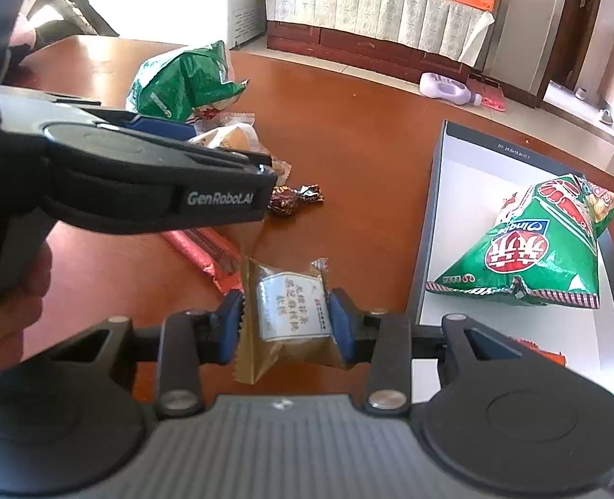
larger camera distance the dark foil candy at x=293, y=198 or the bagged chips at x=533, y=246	the dark foil candy
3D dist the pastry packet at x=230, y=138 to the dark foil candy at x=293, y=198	3.3 inches
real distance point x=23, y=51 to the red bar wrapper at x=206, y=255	25.1 inches
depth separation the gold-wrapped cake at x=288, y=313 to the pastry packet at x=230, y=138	2.6 inches
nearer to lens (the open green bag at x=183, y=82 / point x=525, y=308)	point x=525, y=308
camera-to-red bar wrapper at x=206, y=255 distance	8.5 inches
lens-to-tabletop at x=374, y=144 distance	13.5 inches
